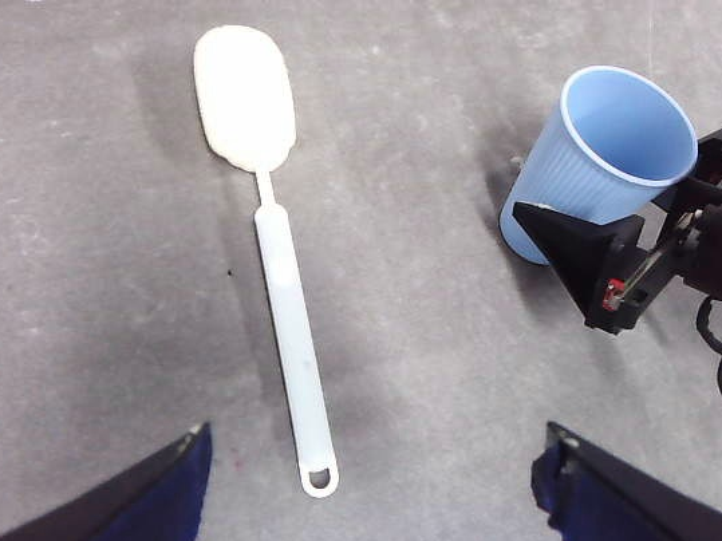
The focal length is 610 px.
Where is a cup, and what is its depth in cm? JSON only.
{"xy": [615, 141], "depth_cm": 38.1}
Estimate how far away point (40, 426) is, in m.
0.29
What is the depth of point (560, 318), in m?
0.40
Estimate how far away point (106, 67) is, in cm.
38.4
